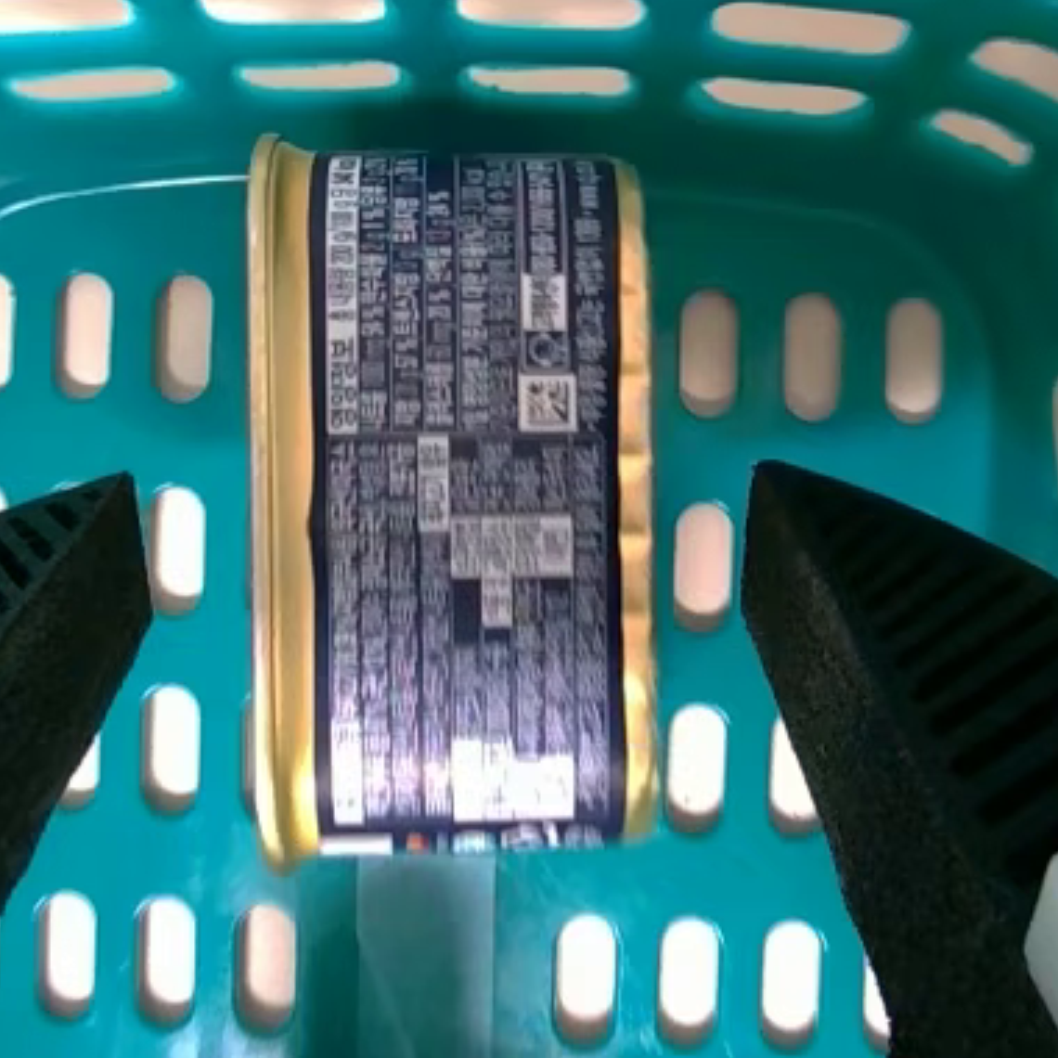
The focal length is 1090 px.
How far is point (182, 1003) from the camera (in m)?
0.196
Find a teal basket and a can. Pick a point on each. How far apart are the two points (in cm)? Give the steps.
Teal basket: pixel (872, 132), depth ≈ 18.4 cm
Can: pixel (452, 438), depth ≈ 15.3 cm
Offset in the image plane ≈ 8.8 cm
Depth offset = 18.4 - 15.3 = 3.1 cm
Straight-line distance = √(offset in the image plane² + depth offset²) = √(8.8² + 3.1²) = 9.3 cm
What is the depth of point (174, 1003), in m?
0.196
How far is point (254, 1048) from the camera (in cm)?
19.6
